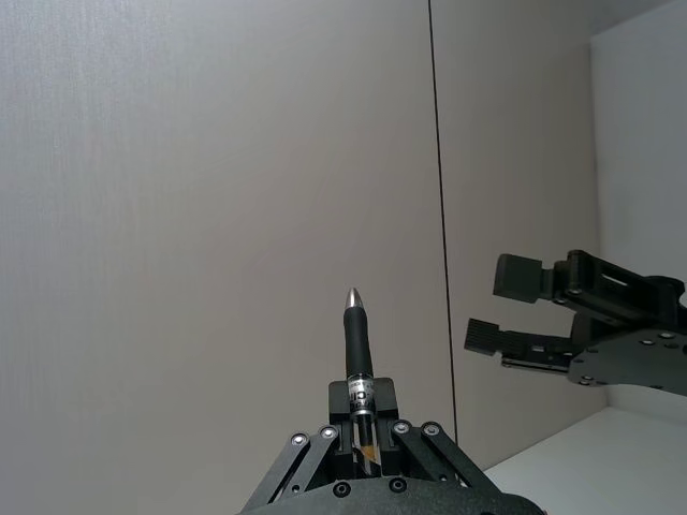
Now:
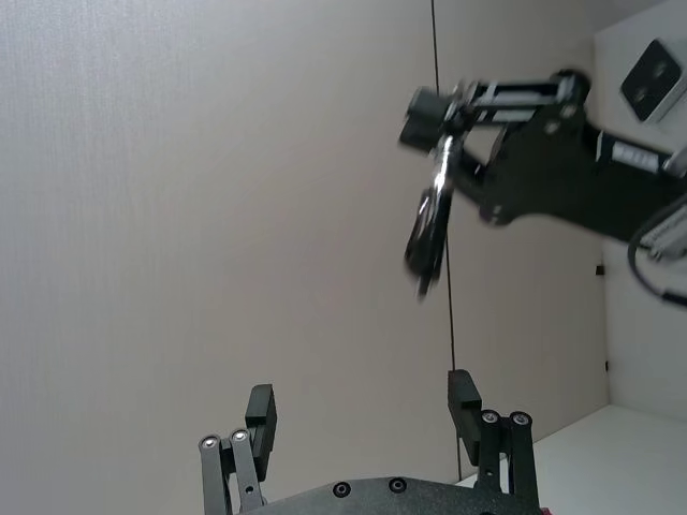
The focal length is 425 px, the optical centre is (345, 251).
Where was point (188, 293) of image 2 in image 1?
[187, 297]
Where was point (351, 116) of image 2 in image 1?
[349, 120]
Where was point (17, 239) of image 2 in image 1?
[16, 244]
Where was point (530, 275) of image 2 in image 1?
hidden
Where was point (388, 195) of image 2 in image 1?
[386, 199]
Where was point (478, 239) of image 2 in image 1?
[476, 242]
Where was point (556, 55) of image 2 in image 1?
[554, 58]
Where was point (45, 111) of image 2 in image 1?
[44, 116]
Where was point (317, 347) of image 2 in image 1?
[316, 350]
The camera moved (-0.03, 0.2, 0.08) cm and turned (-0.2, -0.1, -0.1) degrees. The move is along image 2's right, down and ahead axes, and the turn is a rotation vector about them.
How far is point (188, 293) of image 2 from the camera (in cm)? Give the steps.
Same point in image 1: (187, 297)
Lens distortion: small
Corrected for the turn = (187, 297) rotated by (0.2, 0.1, 0.1) degrees = (188, 295)
Disparity in y = 295 − 293 = 2 px, too small to triangulate
Depth ≈ 37.1 cm
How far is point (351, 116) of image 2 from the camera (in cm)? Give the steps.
Same point in image 1: (349, 120)
Lens distortion: small
Corrected for the turn = (349, 120) rotated by (0.2, 0.1, 0.1) degrees = (350, 118)
Disparity in y = 118 − 116 = 2 px, too small to triangulate
Depth ≈ 47.3 cm
